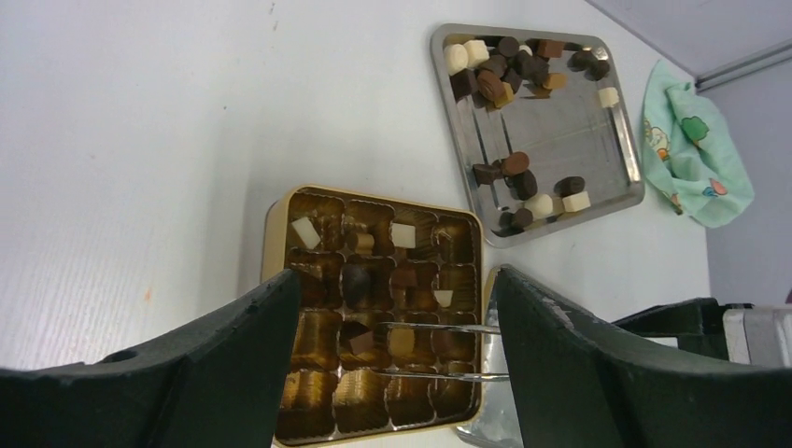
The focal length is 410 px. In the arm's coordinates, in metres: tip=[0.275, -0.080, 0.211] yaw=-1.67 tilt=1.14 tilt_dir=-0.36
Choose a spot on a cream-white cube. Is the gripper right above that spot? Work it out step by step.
Cream-white cube: pixel (309, 237)
Spot straight below the gripper: (274, 291)
Offset right in the picture ≈ 0.018 m
Offset up in the picture ≈ 0.040 m
Picture right, in the arm's axes = (cos(yaw), sin(yaw)) = (cos(-1.67), sin(-1.67)) = (-0.099, -0.995)
Picture up, in the arm's axes = (-sin(yaw), cos(yaw)) = (0.995, -0.099)
Move = offset right × picture right + offset up × picture up = 0.018 × (-0.099, -0.995) + 0.040 × (0.995, -0.099) = (0.038, -0.022) m
New position = tip + move = (0.275, -0.080) + (0.038, -0.022) = (0.313, -0.102) m
Distance to move = √(0.038² + (-0.022)²) = 0.044 m
Lined up (within 0.02 m)? 0.044 ≥ 0.02, so no
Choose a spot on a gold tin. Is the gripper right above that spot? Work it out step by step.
Gold tin: pixel (347, 403)
Spot straight below the gripper: (274, 291)
Offset right in the picture ≈ 0.055 m
Offset up in the picture ≈ -0.086 m
Picture right, in the arm's axes = (cos(yaw), sin(yaw)) = (cos(-1.67), sin(-1.67)) = (-0.099, -0.995)
Picture up, in the arm's axes = (-sin(yaw), cos(yaw)) = (0.995, -0.099)
Move = offset right × picture right + offset up × picture up = 0.055 × (-0.099, -0.995) + (-0.086) × (0.995, -0.099) = (-0.091, -0.046) m
New position = tip + move = (0.275, -0.080) + (-0.091, -0.046) = (0.184, -0.126) m
Distance to move = √((-0.091)² + (-0.046)²) = 0.102 m
Lined up (within 0.02 m)? 0.102 ≥ 0.02, so no
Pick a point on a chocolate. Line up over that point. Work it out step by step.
Chocolate: pixel (490, 86)
Spot straight below the gripper: (274, 291)
Offset right in the picture ≈ 0.221 m
Offset up in the picture ≈ 0.228 m
Picture right, in the arm's axes = (cos(yaw), sin(yaw)) = (cos(-1.67), sin(-1.67)) = (-0.099, -0.995)
Picture up, in the arm's axes = (-sin(yaw), cos(yaw)) = (0.995, -0.099)
Move = offset right × picture right + offset up × picture up = 0.221 × (-0.099, -0.995) + 0.228 × (0.995, -0.099) = (0.205, -0.242) m
New position = tip + move = (0.275, -0.080) + (0.205, -0.242) = (0.480, -0.322) m
Distance to move = √(0.205² + (-0.242)²) = 0.317 m
Lined up before moving (within 0.02 m)? 0.317 ≥ 0.02, so no
